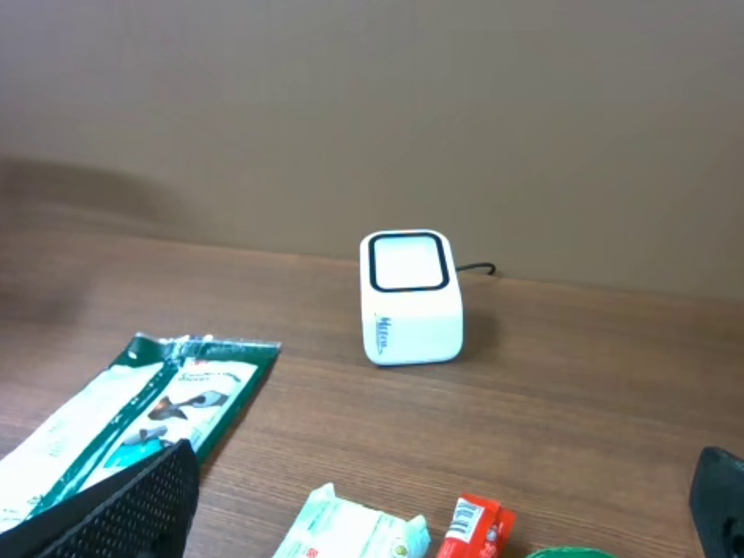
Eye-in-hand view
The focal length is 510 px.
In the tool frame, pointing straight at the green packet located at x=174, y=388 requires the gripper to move down.
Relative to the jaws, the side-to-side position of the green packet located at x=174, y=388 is 0.217 m to the left.
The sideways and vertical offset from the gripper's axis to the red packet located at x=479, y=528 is 0.017 m to the right and 0.158 m down.
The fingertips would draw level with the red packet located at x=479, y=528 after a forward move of 0.119 m.
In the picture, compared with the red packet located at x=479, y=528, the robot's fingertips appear higher.
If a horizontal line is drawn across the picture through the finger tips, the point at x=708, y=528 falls below it.
